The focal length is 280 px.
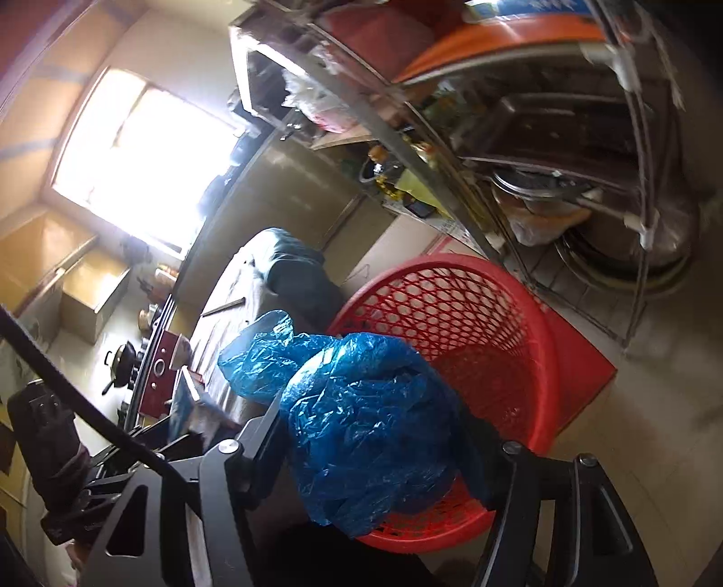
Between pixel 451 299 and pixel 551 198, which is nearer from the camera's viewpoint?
pixel 451 299

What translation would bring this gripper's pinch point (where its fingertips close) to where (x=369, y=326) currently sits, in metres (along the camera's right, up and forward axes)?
(0.003, 0.029, 0.173)

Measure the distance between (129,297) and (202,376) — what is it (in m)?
2.231

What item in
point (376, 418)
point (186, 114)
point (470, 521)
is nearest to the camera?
point (376, 418)

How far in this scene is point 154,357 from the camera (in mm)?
1085

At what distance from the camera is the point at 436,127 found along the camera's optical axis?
343mm

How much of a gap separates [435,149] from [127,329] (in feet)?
7.799

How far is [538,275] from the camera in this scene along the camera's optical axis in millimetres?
623

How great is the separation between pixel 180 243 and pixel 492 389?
2.498 m

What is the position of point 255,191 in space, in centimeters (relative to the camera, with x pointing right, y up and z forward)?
(-64.0, 74.1, 139.4)

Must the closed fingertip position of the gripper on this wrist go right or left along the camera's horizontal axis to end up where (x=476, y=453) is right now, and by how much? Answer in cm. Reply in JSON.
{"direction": "right", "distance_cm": 3.2}

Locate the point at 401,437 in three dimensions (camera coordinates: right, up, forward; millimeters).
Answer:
(11, -36, 79)

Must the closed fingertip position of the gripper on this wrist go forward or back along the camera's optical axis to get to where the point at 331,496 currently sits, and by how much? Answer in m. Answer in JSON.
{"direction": "back", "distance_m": 0.054}

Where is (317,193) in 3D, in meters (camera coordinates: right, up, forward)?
(-0.288, 0.751, 1.515)

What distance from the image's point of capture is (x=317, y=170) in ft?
4.717

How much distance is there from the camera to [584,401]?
0.190m

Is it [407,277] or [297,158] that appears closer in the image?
[407,277]

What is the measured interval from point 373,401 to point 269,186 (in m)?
1.639

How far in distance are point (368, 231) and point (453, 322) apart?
1.275m

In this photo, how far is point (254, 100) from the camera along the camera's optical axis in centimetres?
64.3

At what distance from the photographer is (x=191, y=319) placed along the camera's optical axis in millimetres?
1526

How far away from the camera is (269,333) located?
5.95 inches

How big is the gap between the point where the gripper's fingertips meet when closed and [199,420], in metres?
0.110

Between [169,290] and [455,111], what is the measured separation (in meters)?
2.344

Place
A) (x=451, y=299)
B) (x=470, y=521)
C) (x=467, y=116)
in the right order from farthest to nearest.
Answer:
(x=467, y=116) > (x=451, y=299) > (x=470, y=521)

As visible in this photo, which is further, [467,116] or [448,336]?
[467,116]

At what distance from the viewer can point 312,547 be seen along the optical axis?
215mm
